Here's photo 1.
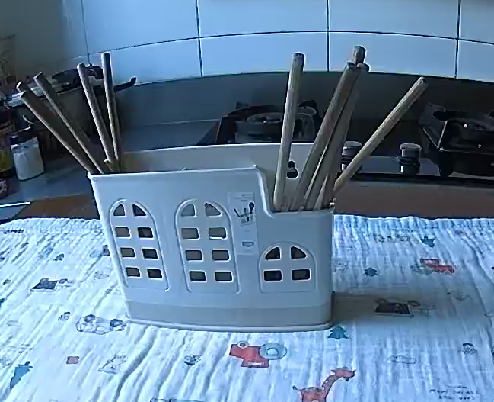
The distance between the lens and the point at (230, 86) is one hundred twenty-two centimetres.
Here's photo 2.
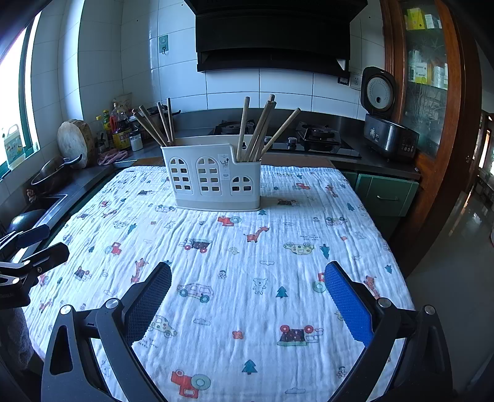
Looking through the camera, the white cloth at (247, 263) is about twenty-nine centimetres away.
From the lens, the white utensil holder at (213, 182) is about thirty-six centimetres away.
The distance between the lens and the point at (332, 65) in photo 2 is seventy-nine centimetres.
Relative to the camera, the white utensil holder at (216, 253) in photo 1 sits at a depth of thirty-seven centimetres.
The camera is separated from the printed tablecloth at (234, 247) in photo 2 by thirty-one centimetres.
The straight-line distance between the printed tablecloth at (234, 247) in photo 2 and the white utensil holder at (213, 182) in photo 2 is thirteen centimetres.
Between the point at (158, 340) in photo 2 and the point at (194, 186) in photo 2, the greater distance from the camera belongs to the point at (194, 186) in photo 2.
